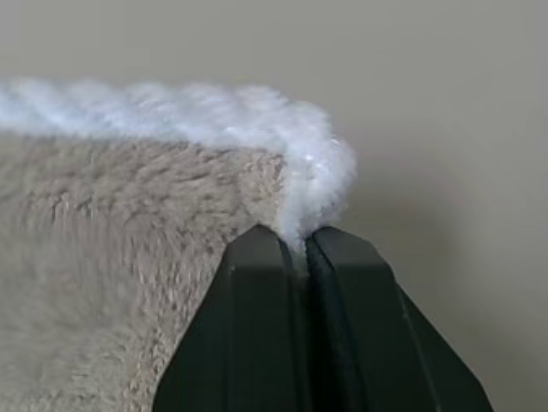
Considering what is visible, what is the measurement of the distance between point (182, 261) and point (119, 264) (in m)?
0.011

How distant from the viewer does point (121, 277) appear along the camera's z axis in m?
0.102

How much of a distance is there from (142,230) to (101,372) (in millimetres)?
24

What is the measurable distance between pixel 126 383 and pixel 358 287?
0.154 ft

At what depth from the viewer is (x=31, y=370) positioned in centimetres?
10.3

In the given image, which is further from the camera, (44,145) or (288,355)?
(44,145)

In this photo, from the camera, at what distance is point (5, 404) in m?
0.103

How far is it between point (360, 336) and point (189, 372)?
0.018 metres

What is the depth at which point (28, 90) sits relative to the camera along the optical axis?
0.356 ft

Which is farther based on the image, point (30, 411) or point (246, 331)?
point (30, 411)

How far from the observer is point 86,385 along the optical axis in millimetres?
102

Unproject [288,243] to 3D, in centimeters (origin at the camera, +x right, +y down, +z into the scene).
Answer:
(0.2, 0.5, 8.7)

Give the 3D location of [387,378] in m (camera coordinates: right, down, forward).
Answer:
(0.011, 0.017, 0.066)

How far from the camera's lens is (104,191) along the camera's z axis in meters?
0.102

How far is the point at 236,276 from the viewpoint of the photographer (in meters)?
0.076

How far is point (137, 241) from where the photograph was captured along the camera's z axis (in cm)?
10.1

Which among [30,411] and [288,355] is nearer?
[288,355]

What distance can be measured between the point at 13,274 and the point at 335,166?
5.7cm

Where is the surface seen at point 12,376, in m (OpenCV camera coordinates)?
(-0.043, 0.028, 0.103)

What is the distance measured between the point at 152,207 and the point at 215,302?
0.030 m

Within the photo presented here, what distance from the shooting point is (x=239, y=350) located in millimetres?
67
